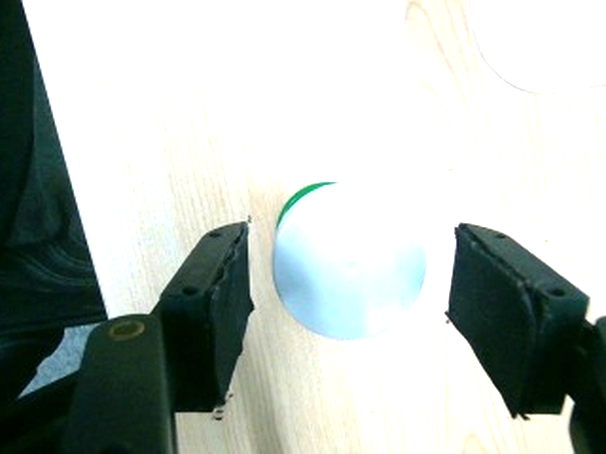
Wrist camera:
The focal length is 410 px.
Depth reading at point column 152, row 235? 15.8 cm
